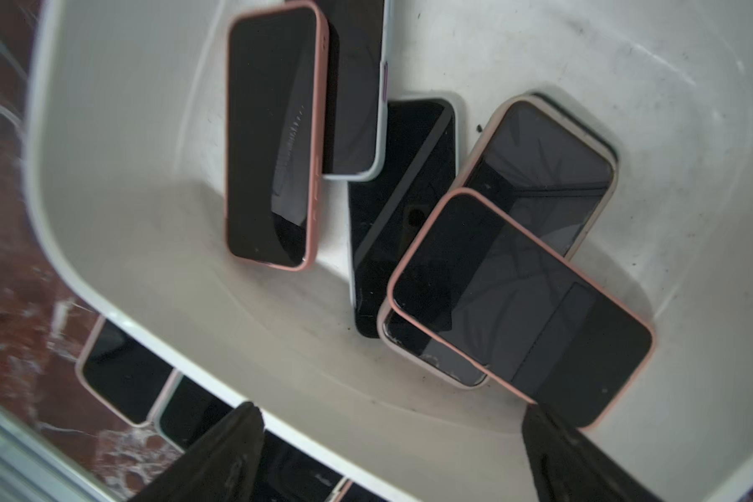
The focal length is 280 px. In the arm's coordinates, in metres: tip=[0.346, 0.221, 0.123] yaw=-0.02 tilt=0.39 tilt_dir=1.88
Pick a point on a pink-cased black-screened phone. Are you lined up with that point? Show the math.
Pink-cased black-screened phone: at (522, 304)
Where the gripper would land: (410, 332)
Error right in the picture ≈ 0.062 m
Error up in the picture ≈ 0.019 m
Picture right, in the arm's axes = (cos(yaw), sin(yaw)) = (cos(-0.02), sin(-0.02)) = (1.000, -0.020)
Picture up, in the arm's axes = (-sin(yaw), cos(yaw)) = (0.020, 1.000)
Move = error right × picture right + error up × picture up = 0.062 × (1.000, -0.020) + 0.019 × (0.020, 1.000) = (0.062, 0.018) m
Target = tip + move = (0.346, 0.221) + (0.062, 0.018) = (0.408, 0.239) m
Length of the move = √(0.062² + 0.018²) = 0.065 m
Lined up (within 0.02 m)? 0.065 ≥ 0.02, so no
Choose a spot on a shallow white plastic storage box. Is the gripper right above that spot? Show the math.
Shallow white plastic storage box: at (131, 175)
Where the gripper would land: (410, 332)
Error right in the picture ≈ -0.174 m
Error up in the picture ≈ 0.087 m
Picture right, in the arm's axes = (cos(yaw), sin(yaw)) = (cos(-0.02), sin(-0.02)) = (1.000, -0.020)
Picture up, in the arm's axes = (-sin(yaw), cos(yaw)) = (0.020, 1.000)
Move = error right × picture right + error up × picture up = -0.174 × (1.000, -0.020) + 0.087 × (0.020, 1.000) = (-0.172, 0.090) m
Target = tip + move = (0.346, 0.221) + (-0.172, 0.090) = (0.174, 0.311) m
Length of the move = √((-0.172)² + 0.090²) = 0.194 m
Lined up (within 0.02 m)? 0.194 ≥ 0.02, so no
